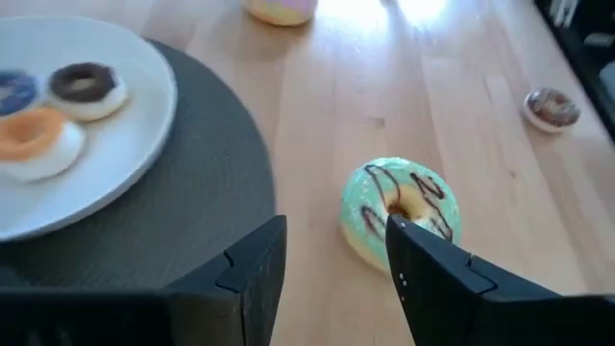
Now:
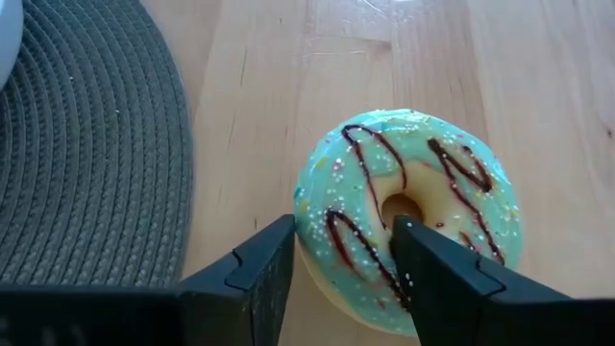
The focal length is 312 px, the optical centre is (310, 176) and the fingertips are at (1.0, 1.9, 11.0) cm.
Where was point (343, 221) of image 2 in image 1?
[370, 212]
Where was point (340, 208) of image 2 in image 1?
[368, 205]
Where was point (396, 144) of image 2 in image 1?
[394, 175]
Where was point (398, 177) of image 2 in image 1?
[395, 191]
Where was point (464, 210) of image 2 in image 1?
[431, 208]
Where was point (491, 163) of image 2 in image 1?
[443, 185]
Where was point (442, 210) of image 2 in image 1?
[419, 208]
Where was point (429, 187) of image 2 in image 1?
[412, 197]
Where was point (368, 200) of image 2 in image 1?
[381, 202]
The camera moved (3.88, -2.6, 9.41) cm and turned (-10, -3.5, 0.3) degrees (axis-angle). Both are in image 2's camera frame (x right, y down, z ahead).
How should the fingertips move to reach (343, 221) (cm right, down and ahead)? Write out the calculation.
In image 1: (370, 212)
Lens distortion: small
Without the rotation = (370, 212) rotated by (10, 3.5, -0.3) degrees = (390, 157)
Shift in y = 157 - 221 = -64 px
Pixels from centre = 157 - 176 = -19 px
Depth = (focal length * move down - pixels from centre * move ahead) / shift = (312 * (-2.6) - (-19) * 9.41) / (-64) = (-811.2 - (-178.79)) / (-64) = -632.41 / (-64) = 9.9 cm
Right of the camera = (x - centre x) * depth / focal length = (343 - 310) * 9.9 / 312 = 1.0 cm
Down from the camera = (y - centre y) * depth / focal length = (221 - 176) * 9.9 / 312 = 1.4 cm
From the fingertips = (right, down, depth) - fingertips = (1.0, 1.4, 9.9) - (1.0, 1.9, 11.0) = (0.0, -0.5, -1.1) cm
Would closing now pinch that exact spot? yes
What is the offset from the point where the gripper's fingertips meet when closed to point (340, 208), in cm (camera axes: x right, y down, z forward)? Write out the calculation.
In image 1: (368, 205)
Lens distortion: small
Without the rotation = (368, 205) rotated by (10, 3.5, -0.3) degrees = (388, 150)
Shift in y = 150 - 208 = -58 px
Pixels from centre = 150 - 176 = -26 px
Depth = (focal length * move down - pixels from centre * move ahead) / shift = (312 * (-2.6) - (-26) * 9.41) / (-58) = (-811.2 - (-244.66)) / (-58) = -566.54 / (-58) = 9.8 cm
Right of the camera = (x - centre x) * depth / focal length = (340 - 310) * 9.8 / 312 = 0.9 cm
Down from the camera = (y - centre y) * depth / focal length = (208 - 176) * 9.8 / 312 = 1.0 cm
From the fingertips = (right, down, depth) - fingertips = (0.9, 1.0, 9.8) - (1.0, 1.9, 11.0) = (-0.1, -0.9, -1.2) cm
Would closing now pinch that exact spot? maybe
